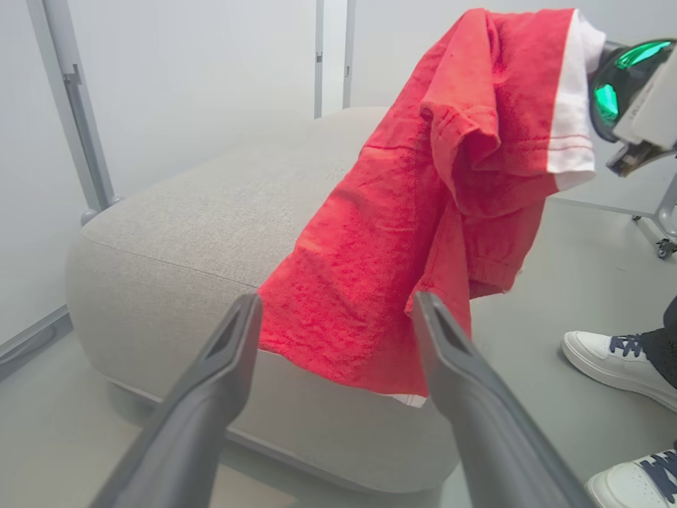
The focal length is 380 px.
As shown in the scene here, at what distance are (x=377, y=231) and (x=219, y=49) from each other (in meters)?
1.02

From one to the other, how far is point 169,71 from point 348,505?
0.95 meters

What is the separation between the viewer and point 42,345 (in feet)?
2.49

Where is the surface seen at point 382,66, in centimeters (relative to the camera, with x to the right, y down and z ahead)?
(16.0, -68.6, 137.9)

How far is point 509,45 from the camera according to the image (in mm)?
174

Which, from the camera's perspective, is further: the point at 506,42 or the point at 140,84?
the point at 140,84

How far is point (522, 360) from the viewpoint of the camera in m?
0.75

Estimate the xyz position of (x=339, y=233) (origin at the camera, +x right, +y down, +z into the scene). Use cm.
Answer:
(0.0, -1.3, 24.0)

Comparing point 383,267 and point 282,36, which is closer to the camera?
point 383,267

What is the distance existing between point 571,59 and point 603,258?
1.20 m

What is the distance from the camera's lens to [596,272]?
41.39 inches

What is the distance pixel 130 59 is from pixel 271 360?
0.74m

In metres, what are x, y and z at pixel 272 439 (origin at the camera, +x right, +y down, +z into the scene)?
(-0.079, 0.220, 0.449)

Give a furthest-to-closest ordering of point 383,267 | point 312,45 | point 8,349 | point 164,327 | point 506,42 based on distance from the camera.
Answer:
point 312,45 → point 8,349 → point 164,327 → point 383,267 → point 506,42

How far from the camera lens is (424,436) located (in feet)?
1.20

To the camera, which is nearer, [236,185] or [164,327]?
[164,327]

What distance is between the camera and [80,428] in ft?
1.99

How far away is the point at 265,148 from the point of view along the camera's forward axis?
684 mm

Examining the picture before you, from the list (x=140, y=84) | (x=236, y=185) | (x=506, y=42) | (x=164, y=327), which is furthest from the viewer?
(x=140, y=84)

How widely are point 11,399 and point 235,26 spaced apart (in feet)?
3.34

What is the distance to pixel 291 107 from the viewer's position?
143.5 cm

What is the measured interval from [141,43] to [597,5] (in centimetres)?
121.1

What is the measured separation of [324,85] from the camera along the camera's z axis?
1506 millimetres
